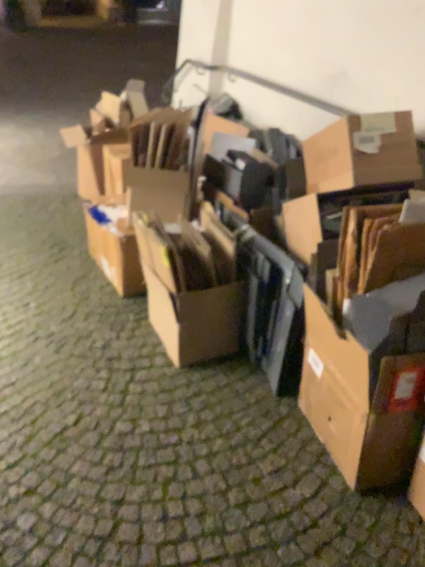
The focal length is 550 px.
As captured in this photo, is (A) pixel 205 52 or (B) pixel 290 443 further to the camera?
(A) pixel 205 52

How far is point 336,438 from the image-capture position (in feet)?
5.69

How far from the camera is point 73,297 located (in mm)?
2646

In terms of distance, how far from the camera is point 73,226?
11.3 ft

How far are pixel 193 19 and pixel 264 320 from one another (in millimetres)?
2677

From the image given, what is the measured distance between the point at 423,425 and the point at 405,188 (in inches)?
33.0

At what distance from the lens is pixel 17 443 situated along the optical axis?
178cm

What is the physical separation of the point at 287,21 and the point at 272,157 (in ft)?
3.19

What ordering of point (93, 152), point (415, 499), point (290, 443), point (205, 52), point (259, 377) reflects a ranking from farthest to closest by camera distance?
1. point (205, 52)
2. point (93, 152)
3. point (259, 377)
4. point (290, 443)
5. point (415, 499)

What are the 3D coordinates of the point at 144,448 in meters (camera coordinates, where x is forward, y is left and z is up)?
(1.80, 0.22, -0.54)

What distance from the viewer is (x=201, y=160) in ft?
8.85

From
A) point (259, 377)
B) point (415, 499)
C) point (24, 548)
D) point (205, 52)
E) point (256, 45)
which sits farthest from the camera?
point (205, 52)

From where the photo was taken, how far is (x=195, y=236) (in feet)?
6.88

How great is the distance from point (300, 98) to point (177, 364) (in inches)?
62.4

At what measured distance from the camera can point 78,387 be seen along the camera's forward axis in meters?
2.06

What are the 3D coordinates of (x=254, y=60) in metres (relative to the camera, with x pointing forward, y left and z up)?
(3.28, -0.25, 1.34)

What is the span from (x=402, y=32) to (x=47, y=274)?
1974 millimetres

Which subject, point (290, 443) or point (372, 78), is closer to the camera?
point (290, 443)

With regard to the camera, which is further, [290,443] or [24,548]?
[290,443]

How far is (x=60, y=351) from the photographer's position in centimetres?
226

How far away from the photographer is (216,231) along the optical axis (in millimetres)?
2185

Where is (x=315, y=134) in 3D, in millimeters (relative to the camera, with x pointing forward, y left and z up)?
(2048, -386, 557)

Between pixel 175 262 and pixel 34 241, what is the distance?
1522 mm
